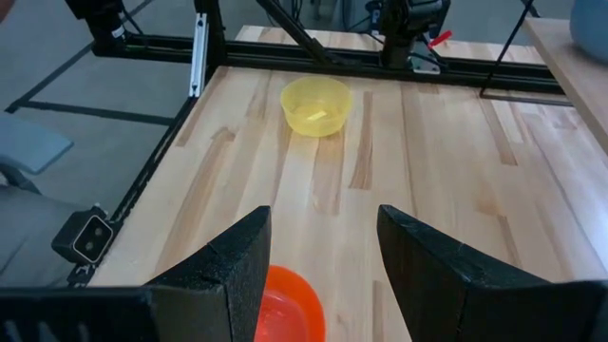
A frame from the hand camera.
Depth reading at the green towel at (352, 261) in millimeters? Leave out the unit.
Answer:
green towel not visible
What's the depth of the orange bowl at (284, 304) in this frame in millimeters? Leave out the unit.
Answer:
330
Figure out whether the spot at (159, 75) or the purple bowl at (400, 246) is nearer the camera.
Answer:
not visible
